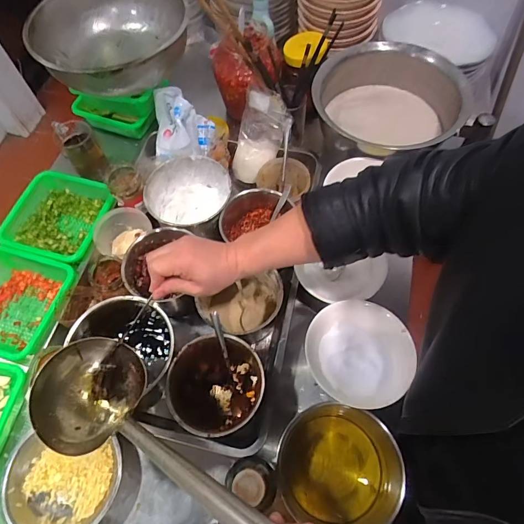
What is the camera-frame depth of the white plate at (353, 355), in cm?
54.0
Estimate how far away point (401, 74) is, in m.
0.690
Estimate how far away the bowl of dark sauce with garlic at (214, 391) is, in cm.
58.1
